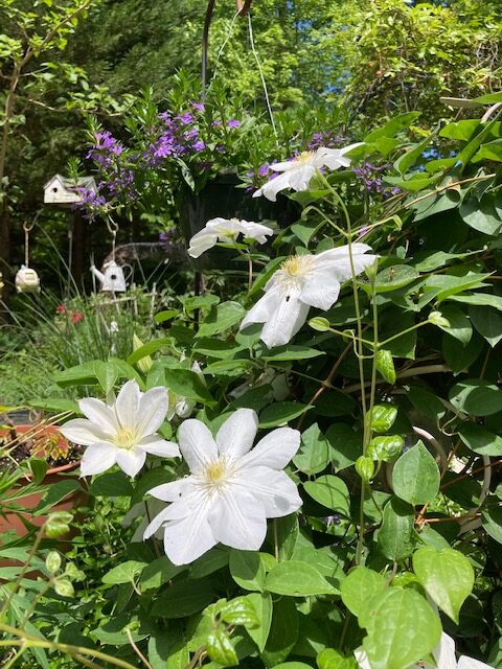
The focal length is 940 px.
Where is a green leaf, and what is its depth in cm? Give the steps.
Pixel: (445, 577)
Endpoints: (426, 547), (457, 623)
Span in the image = sqrt((457 - 426)**2 + (623 - 547)**2) = 82 px
Physical span ~ 6.8 cm
Depth = focal length * physical span / span in the image = 940 * 6.8 / 82 = 78.0 cm
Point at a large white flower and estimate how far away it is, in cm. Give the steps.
Pixel: (226, 488)
Endpoints: (165, 553), (282, 428)
Span in the image = sqrt((282 - 165)**2 + (553 - 428)**2) = 171 px
Physical span ~ 15.3 cm
Depth = focal length * physical span / span in the image = 940 * 15.3 / 171 = 84.1 cm
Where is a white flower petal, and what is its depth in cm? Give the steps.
Pixel: (189, 536)
Endpoints: (172, 561), (207, 507)
Span in the image = sqrt((207 - 172)**2 + (561 - 507)**2) = 64 px
Physical span ~ 5.6 cm
Depth = focal length * physical span / span in the image = 940 * 5.6 / 64 = 82.2 cm
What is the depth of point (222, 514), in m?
0.812
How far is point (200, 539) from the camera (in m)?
0.806
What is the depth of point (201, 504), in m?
0.834
